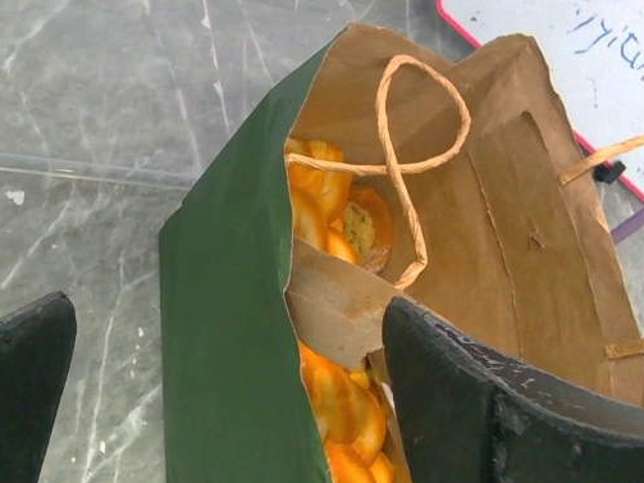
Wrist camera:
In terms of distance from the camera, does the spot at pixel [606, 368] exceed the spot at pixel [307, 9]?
no
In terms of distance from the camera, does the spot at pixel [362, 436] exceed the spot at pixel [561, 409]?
yes
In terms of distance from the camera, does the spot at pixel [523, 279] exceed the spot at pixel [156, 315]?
no
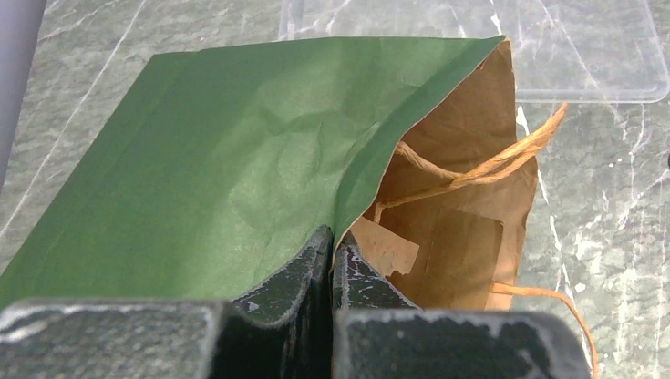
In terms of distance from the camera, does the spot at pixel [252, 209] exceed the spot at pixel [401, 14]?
no
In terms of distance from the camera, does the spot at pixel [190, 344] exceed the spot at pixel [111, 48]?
no
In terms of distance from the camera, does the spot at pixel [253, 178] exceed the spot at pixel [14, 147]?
no
